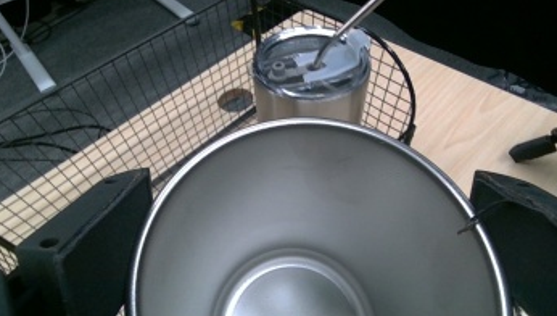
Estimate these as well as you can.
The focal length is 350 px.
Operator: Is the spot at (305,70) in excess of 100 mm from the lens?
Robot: yes
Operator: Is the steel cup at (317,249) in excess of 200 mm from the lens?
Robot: no
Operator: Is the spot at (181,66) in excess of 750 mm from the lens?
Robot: yes
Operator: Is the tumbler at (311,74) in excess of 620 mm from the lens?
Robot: no
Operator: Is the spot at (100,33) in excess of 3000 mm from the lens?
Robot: no
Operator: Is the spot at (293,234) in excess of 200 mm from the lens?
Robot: no
